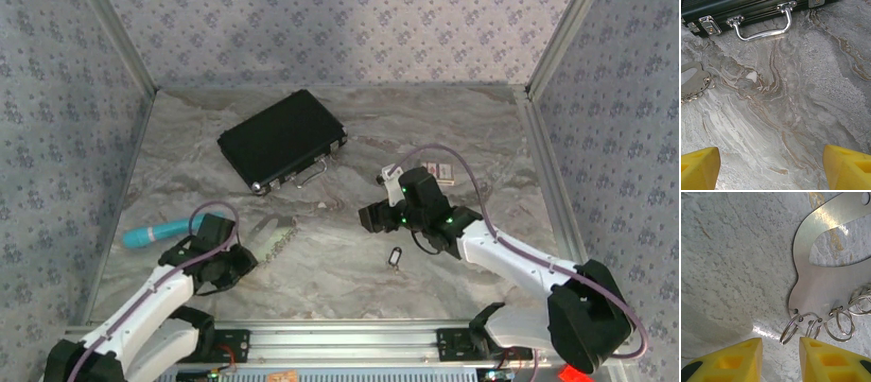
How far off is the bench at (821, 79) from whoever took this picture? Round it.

9 inches.

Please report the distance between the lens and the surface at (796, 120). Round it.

8 inches.

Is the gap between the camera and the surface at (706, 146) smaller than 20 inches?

Yes.

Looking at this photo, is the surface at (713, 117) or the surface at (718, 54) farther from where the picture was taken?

The surface at (718, 54).

